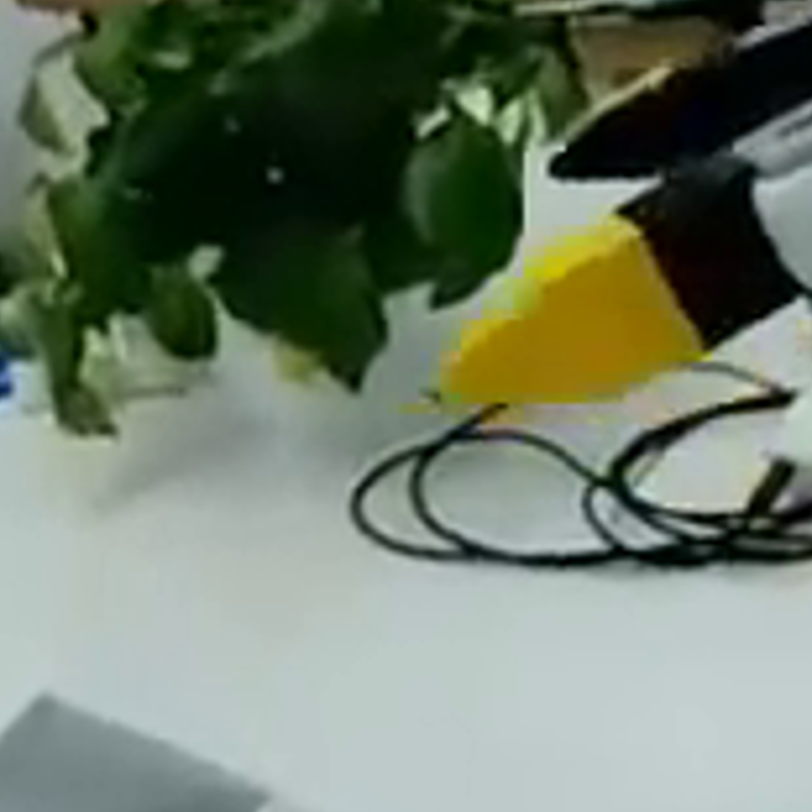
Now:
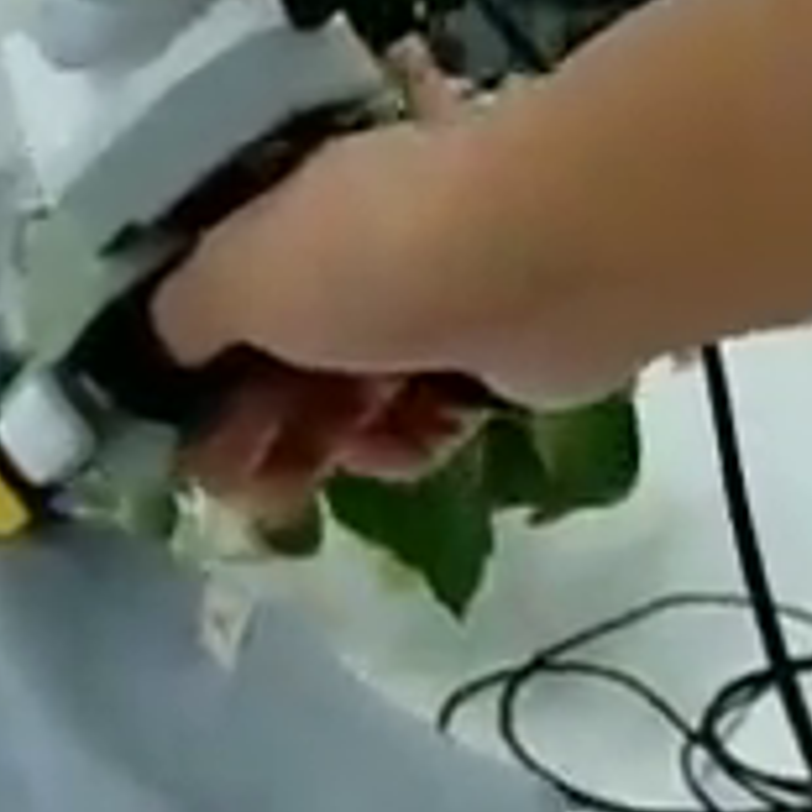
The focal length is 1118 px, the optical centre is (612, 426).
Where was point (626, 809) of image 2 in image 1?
[536, 557]
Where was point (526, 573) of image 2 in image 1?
[427, 351]
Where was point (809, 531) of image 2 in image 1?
hidden
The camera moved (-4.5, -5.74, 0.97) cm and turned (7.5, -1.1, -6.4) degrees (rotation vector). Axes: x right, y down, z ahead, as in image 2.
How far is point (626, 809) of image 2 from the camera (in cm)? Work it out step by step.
In image 1: (536, 557)
Lens distortion: too large to triangulate
Depth: about 51.4 cm
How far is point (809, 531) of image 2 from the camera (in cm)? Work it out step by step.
In image 1: hidden, so can't triangulate
Depth: about 84.4 cm
